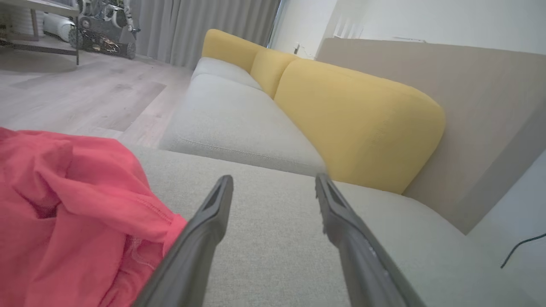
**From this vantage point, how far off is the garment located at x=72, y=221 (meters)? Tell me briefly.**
0.166m, roughly.

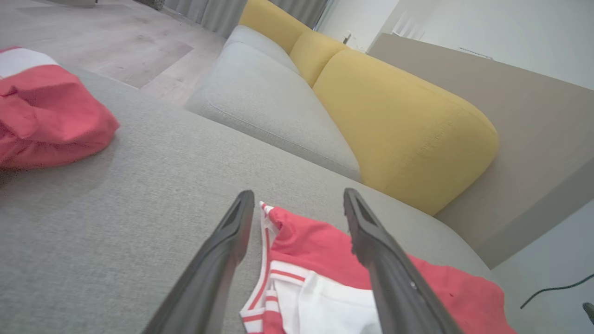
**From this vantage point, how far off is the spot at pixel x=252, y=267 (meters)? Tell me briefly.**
0.212m, roughly.

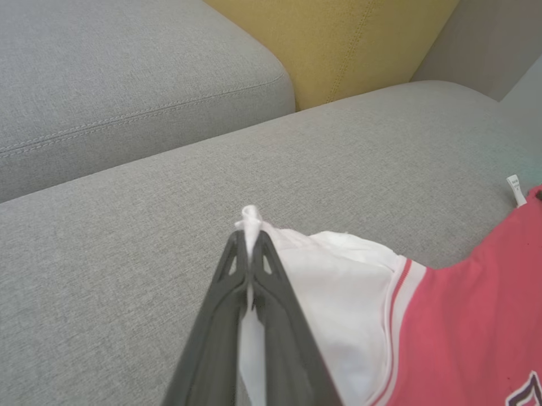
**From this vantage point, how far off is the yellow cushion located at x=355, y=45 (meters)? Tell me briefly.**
0.478m, roughly.

